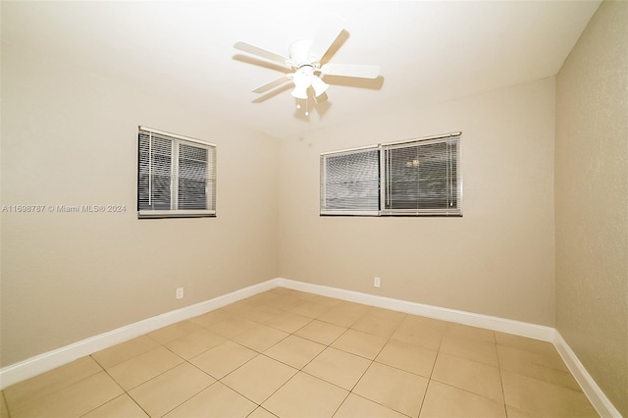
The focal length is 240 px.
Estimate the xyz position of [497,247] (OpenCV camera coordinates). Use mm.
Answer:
(1941, 411, 2570)

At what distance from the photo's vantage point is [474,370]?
1953 millimetres

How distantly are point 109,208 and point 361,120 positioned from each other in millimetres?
3121

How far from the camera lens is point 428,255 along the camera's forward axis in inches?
115

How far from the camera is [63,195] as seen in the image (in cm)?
207

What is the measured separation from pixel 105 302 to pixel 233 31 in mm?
2622

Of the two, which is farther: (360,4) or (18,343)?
(18,343)

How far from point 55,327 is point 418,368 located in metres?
3.03

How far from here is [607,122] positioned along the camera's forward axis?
59.0 inches

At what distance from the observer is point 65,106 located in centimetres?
208

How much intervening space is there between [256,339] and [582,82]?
3.50 m

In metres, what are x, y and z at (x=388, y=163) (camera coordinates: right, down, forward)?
(0.98, -0.61, 3.22)

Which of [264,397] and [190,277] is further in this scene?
[190,277]

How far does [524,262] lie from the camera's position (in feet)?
8.03

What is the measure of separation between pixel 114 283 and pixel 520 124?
4.33 metres

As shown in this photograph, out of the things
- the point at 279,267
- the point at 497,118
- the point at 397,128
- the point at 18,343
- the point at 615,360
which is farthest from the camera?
the point at 279,267

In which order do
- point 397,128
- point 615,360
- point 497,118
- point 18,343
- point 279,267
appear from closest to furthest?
point 615,360 → point 18,343 → point 497,118 → point 397,128 → point 279,267

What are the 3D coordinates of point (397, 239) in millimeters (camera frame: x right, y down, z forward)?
(1080, 398, 3121)

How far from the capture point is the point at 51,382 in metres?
1.82

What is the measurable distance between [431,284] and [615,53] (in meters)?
2.37

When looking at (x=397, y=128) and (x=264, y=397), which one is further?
(x=397, y=128)

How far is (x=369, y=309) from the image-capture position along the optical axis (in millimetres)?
3186

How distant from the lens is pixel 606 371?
147 cm
